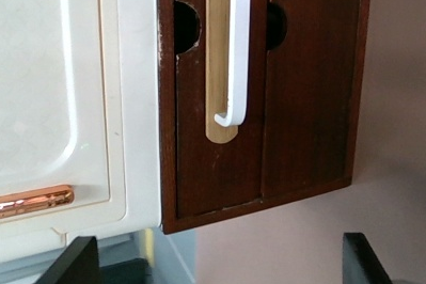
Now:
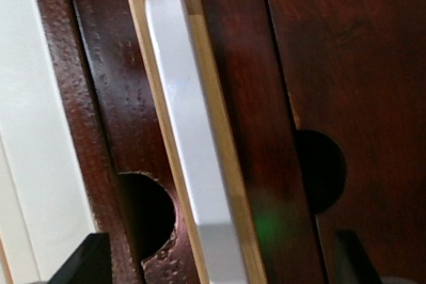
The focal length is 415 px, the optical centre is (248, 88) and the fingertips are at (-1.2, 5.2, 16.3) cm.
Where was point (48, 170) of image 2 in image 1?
out of view
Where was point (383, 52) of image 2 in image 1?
out of view
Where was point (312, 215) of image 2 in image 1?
[266, 50]
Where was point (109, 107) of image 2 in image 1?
out of view
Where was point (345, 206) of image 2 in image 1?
[282, 49]
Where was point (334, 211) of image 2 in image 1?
[276, 51]
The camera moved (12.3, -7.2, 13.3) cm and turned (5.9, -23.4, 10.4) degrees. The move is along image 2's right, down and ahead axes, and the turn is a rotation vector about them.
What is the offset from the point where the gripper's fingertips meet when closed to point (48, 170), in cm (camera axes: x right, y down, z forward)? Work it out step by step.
Match in image 1: out of view, so can't triangulate
Depth by eye ≈ 17.9 cm
Right of the camera = (x − centre x) × depth / focal length = (48 − 248) × 17.9 / 415 = -8.6 cm
Down from the camera = (y − centre y) × depth / focal length = (170 − 88) × 17.9 / 415 = 3.5 cm
Offset = (right, down, depth) − fingertips = (-8.6, 3.5, 17.9) − (-1.2, 5.2, 16.3) = (-7.4, -1.7, 1.6) cm
Is that point where the fingertips would close? no
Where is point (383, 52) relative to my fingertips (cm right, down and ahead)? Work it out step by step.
Match in image 1: out of view, so can't triangulate
Depth by eye ≈ 18.9 cm
Right of the camera = (x − centre x) × depth / focal length = (383 − 248) × 18.9 / 415 = 6.1 cm
Down from the camera = (y − centre y) × depth / focal length = (52 − 88) × 18.9 / 415 = -1.6 cm
Offset = (right, down, depth) − fingertips = (6.1, -1.6, 18.9) − (-1.2, 5.2, 16.3) = (7.3, -6.8, 2.6) cm
Is that point where the fingertips would close? no
